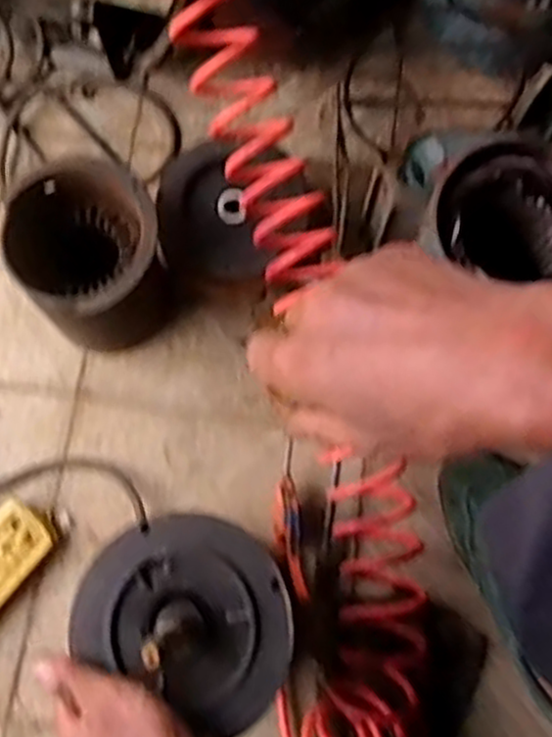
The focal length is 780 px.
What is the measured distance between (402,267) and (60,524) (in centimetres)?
58.5

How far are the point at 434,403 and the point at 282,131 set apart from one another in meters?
0.468

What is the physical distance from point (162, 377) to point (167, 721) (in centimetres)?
39.5

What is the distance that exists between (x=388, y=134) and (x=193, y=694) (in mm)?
648

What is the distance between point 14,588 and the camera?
76.9 cm

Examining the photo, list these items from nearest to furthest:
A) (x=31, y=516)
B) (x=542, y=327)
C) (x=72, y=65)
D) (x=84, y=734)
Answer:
(x=542, y=327) < (x=84, y=734) < (x=31, y=516) < (x=72, y=65)

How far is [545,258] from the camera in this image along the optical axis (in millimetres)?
758

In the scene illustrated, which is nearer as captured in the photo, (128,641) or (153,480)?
(128,641)

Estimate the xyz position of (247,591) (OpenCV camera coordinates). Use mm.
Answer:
(-20, 148, 543)

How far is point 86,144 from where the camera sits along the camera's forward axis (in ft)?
2.929

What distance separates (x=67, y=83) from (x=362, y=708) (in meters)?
0.744

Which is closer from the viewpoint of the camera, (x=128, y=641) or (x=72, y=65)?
(x=128, y=641)

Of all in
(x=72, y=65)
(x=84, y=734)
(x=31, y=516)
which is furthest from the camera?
(x=72, y=65)

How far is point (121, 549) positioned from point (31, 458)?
11.86 inches

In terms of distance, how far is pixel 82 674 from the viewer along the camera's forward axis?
0.516 meters

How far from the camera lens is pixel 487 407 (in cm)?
27.9

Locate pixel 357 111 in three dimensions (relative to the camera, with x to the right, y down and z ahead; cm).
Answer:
(9.8, -31.0, 91.2)

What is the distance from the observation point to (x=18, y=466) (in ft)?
2.655

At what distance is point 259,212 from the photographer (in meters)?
0.723

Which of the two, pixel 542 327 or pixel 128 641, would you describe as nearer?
pixel 542 327

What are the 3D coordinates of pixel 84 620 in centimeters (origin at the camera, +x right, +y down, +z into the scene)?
(-12.9, 16.7, 53.7)

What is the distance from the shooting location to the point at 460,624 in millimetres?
774

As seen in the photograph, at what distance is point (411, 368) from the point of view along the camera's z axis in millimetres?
292
